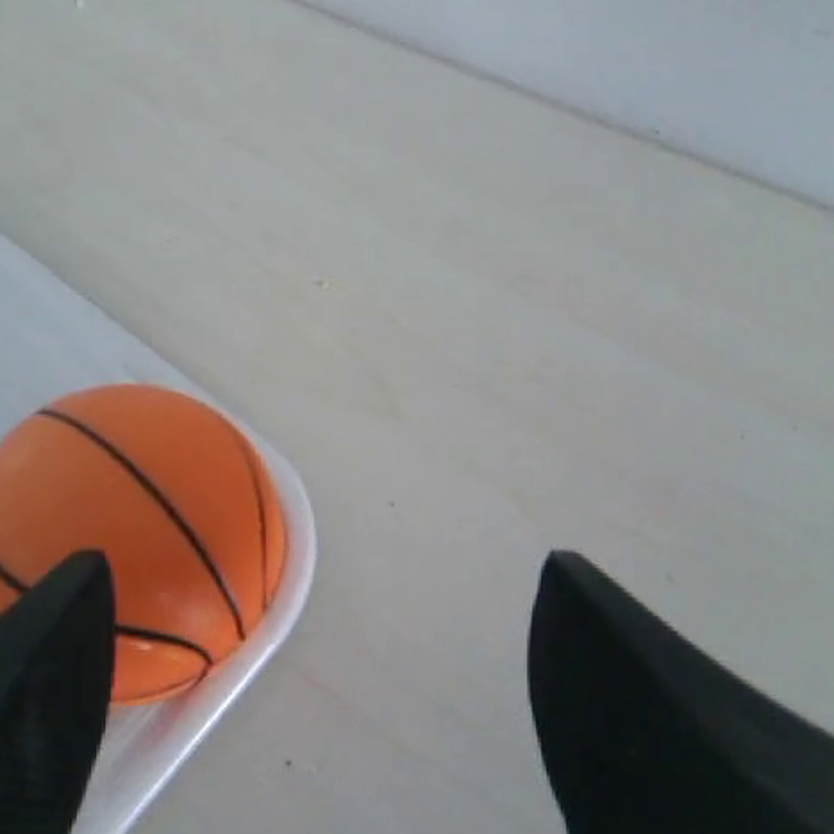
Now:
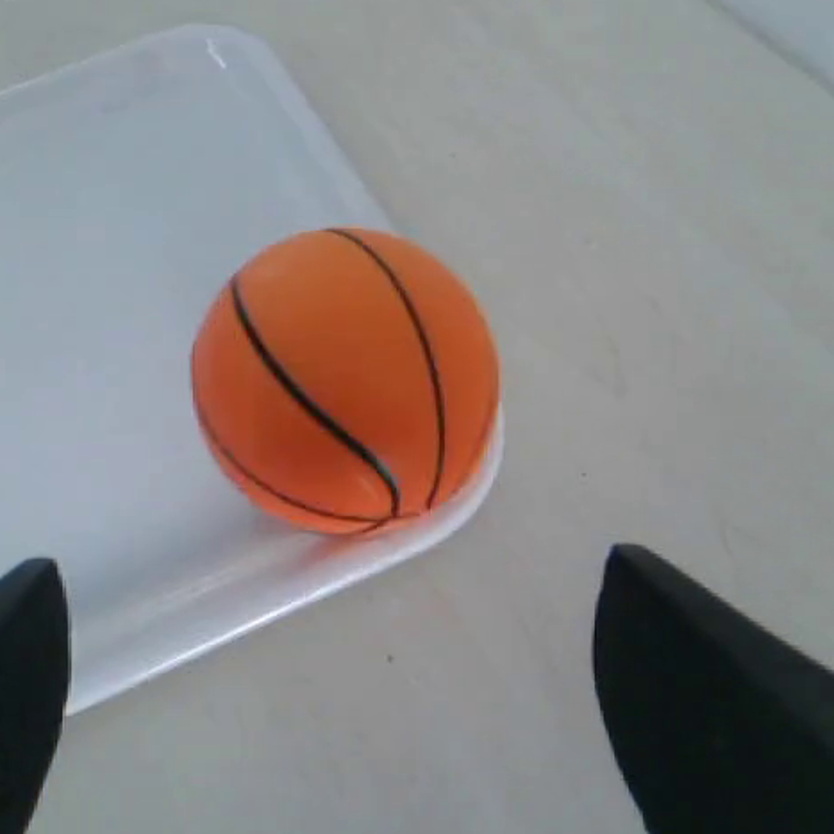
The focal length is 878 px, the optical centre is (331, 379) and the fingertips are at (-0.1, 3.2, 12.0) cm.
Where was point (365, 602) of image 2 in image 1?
[246, 720]
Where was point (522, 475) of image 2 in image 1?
[341, 526]
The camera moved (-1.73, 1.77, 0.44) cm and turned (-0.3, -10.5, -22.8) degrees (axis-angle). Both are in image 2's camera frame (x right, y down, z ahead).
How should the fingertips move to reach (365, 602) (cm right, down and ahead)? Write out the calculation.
Same point in image 1: (246, 720)
Lens distortion: small
Corrected for the turn = (246, 720) rotated by (0.3, 10.5, 22.8) degrees = (280, 683)
Disparity in x = 280 − 365 = -85 px
Pixels from centre = 280 − 331 = -51 px
Depth = (focal length × move right − pixels from centre × move ahead) ÷ disparity = (878 × (-1.73) − (-51) × 0.44) ÷ (-85) = (-1518.94 − (-22.44)) ÷ (-85) = -1496.5 ÷ (-85) = 17.6 cm
Right of the camera = (x − centre x) × depth ÷ focal length = (365 − 331) × 17.6 ÷ 878 = 0.7 cm
Down from the camera = (y − centre y) × depth ÷ focal length = (602 − 379) × 17.6 ÷ 878 = 4.5 cm
Offset = (right, down, depth) − fingertips = (0.7, 4.5, 17.6) − (-0.1, 3.2, 12.0) = (0.8, 1.3, 5.6) cm
If I closed now, would that point be between the fingertips? no
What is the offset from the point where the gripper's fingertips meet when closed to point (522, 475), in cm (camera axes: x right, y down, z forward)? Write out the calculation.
Same point in image 1: (341, 526)
Lens distortion: small
Corrected for the turn = (341, 526) rotated by (0.3, 10.5, 22.8) degrees = (441, 547)
Disparity in x = 441 − 522 = -81 px
Pixels from centre = 441 − 331 = 110 px
Depth = (focal length × move right − pixels from centre × move ahead) ÷ disparity = (878 × (-1.73) − 110 × 0.44) ÷ (-81) = (-1518.94 − 48.4) ÷ (-81) = -1567.34 ÷ (-81) = 19.3 cm
Right of the camera = (x − centre x) × depth ÷ focal length = (522 − 331) × 19.3 ÷ 878 = 4.2 cm
Down from the camera = (y − centre y) × depth ÷ focal length = (475 − 379) × 19.3 ÷ 878 = 2.1 cm
Offset = (right, down, depth) − fingertips = (4.2, 2.1, 19.3) − (-0.1, 3.2, 12.0) = (4.3, -1.1, 7.3) cm
If I closed now, would that point be between the fingertips? no
